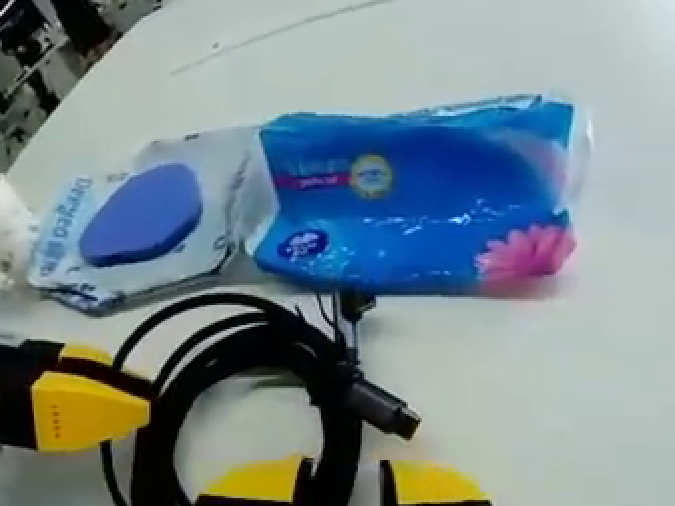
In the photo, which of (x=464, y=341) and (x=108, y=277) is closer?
(x=464, y=341)

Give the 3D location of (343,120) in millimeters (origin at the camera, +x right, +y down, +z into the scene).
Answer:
(3, -57, 175)

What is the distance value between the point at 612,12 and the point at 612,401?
0.293m

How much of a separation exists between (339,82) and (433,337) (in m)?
0.201

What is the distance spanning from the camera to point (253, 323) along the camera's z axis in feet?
0.546

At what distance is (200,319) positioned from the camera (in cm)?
19.3

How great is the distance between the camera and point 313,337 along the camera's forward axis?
0.144 m

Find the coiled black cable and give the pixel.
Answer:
(231, 407)

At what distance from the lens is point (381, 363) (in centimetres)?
14.8

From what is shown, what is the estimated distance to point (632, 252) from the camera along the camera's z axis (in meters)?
0.134

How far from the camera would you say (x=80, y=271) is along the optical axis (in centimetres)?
25.2

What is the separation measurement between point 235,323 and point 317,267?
4.2 cm

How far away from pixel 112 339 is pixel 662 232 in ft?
0.899

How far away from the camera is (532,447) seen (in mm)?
111

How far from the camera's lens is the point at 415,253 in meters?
0.161

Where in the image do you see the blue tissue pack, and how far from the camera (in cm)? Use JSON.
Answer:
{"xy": [421, 190], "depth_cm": 17.2}

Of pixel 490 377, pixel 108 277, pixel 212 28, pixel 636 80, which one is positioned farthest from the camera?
pixel 212 28

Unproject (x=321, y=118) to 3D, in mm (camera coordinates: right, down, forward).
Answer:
(-7, -58, 175)

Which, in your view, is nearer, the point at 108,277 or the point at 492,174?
the point at 492,174
